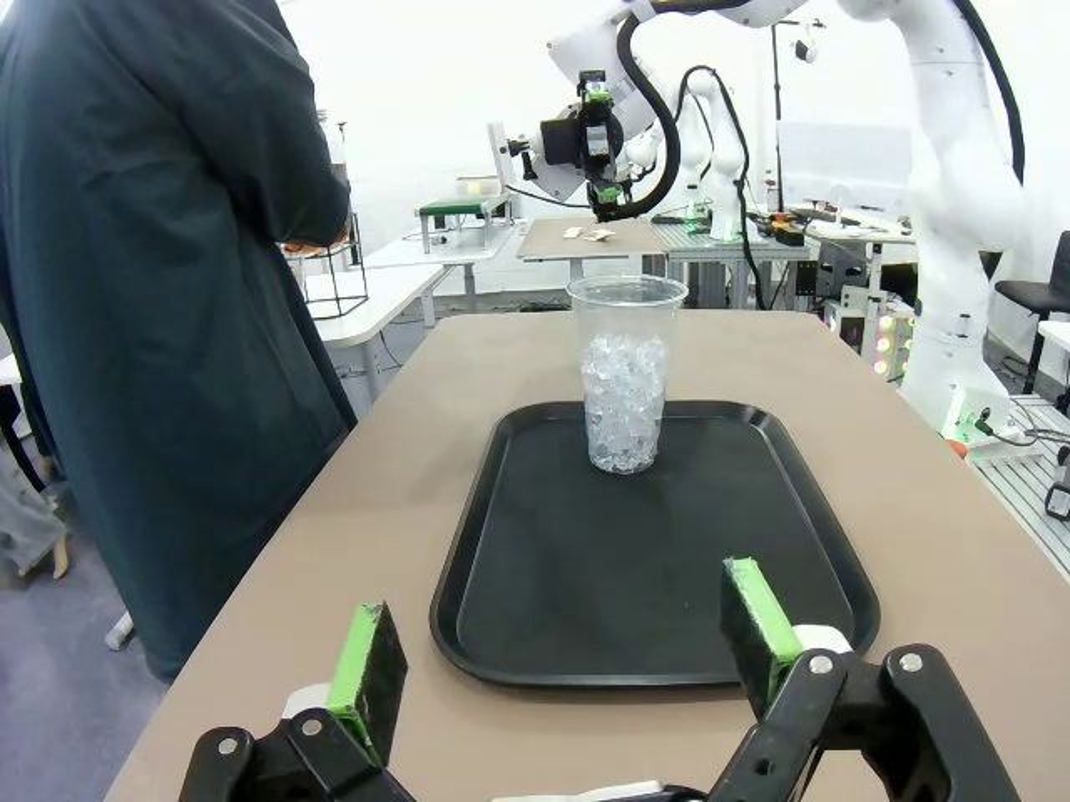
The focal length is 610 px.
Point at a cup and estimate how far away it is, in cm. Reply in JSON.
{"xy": [626, 313], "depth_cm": 41.7}
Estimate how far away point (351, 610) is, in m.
0.359
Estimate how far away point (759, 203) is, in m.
2.676
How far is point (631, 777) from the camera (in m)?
0.243
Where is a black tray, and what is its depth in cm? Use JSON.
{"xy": [580, 580], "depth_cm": 37.7}
